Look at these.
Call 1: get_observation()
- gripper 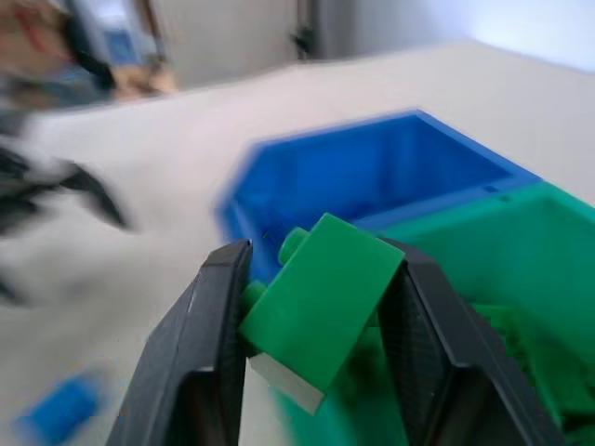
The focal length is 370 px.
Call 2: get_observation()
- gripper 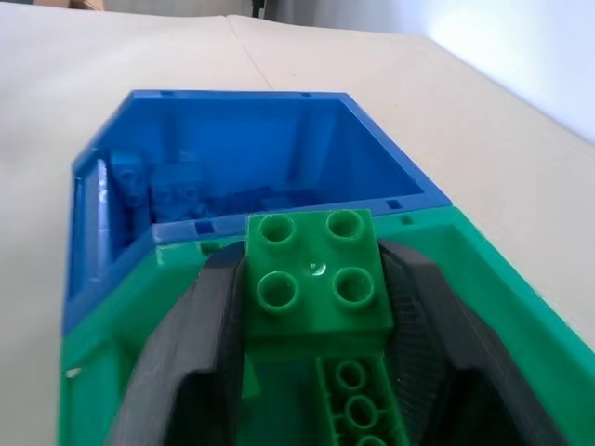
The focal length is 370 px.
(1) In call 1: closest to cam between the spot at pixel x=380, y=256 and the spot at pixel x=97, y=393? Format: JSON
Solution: {"result": "spot at pixel x=380, y=256"}
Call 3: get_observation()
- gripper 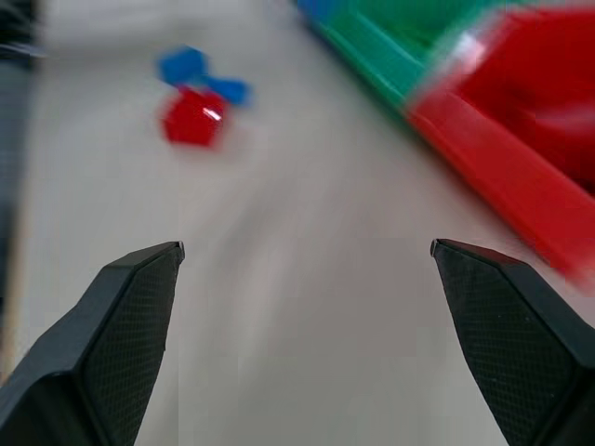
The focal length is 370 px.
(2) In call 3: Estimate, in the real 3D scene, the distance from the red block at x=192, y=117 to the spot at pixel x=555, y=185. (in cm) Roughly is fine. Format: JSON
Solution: {"result_cm": 18}
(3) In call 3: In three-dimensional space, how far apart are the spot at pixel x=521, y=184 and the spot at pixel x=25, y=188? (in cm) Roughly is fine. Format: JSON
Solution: {"result_cm": 24}
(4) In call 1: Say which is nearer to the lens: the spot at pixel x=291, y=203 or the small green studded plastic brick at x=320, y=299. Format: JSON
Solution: {"result": "small green studded plastic brick at x=320, y=299"}
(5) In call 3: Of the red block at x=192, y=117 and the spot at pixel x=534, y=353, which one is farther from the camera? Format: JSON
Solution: {"result": "red block at x=192, y=117"}
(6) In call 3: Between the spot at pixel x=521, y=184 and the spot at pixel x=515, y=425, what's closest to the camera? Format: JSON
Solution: {"result": "spot at pixel x=515, y=425"}
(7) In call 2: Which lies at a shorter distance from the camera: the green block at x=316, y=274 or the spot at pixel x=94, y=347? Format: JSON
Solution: {"result": "green block at x=316, y=274"}
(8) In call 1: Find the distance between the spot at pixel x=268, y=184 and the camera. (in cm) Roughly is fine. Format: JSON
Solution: {"result_cm": 27}
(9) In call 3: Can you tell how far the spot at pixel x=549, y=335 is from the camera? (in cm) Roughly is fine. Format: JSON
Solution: {"result_cm": 6}
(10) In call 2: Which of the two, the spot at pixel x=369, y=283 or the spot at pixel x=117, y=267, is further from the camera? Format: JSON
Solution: {"result": "spot at pixel x=117, y=267"}
